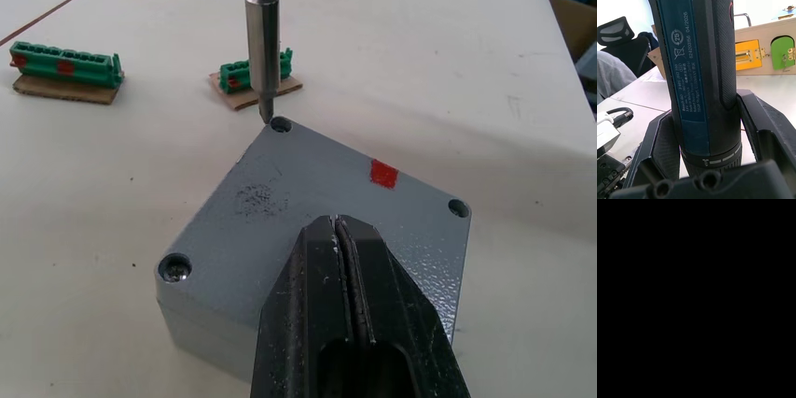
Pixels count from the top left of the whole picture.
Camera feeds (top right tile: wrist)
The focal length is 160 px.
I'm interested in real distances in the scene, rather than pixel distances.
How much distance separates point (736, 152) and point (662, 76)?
1.795 ft

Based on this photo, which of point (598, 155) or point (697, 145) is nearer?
point (697, 145)

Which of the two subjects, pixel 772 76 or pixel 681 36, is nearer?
pixel 681 36

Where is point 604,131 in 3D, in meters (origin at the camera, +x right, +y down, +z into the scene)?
(-0.074, 0.026, 0.128)

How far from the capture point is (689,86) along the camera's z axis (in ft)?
0.222

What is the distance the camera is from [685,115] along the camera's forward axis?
0.074 meters

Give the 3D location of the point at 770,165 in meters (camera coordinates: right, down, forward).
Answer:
(0.020, 0.018, 0.044)

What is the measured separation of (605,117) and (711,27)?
0.116 m

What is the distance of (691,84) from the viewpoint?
6.7 centimetres

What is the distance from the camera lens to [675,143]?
8.4 cm

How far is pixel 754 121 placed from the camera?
2.43 inches

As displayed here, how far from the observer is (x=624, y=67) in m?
0.876

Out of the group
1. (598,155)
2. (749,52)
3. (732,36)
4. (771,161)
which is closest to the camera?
(771,161)

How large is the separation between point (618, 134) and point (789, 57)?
35.6 cm

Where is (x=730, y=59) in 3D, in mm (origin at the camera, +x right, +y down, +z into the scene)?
(15, -17, 70)

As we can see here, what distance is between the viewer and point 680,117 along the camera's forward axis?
7.6 cm

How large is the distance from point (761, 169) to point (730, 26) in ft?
0.177

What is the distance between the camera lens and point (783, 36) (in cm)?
32.0

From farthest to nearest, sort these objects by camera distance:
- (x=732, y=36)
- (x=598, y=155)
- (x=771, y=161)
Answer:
(x=598, y=155) → (x=732, y=36) → (x=771, y=161)

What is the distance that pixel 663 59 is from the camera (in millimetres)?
68

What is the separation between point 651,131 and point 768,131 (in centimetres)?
4.9

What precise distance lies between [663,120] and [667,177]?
0.084 ft
